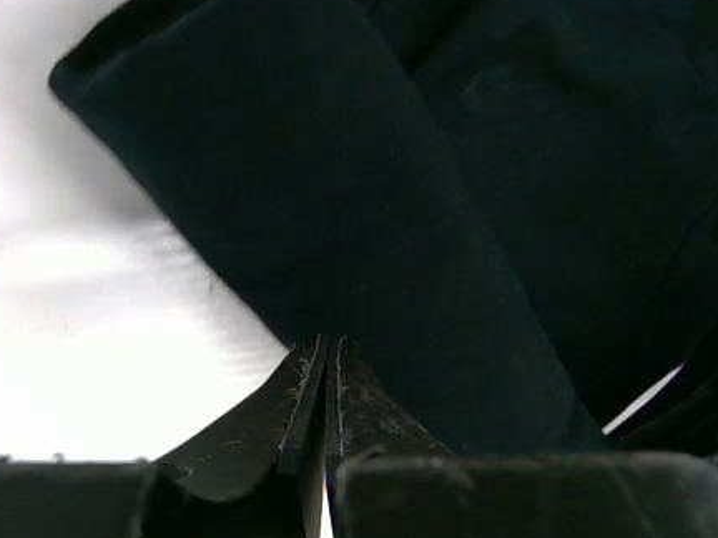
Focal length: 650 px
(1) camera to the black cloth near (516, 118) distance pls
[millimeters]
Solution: 230 mm
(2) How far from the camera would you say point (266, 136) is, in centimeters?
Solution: 15.3 cm
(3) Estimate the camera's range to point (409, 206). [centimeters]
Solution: 17.5 cm
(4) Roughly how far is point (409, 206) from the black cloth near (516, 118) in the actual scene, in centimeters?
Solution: 7.8 cm
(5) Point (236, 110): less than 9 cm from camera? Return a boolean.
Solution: false
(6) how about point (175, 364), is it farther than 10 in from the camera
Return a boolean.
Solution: false
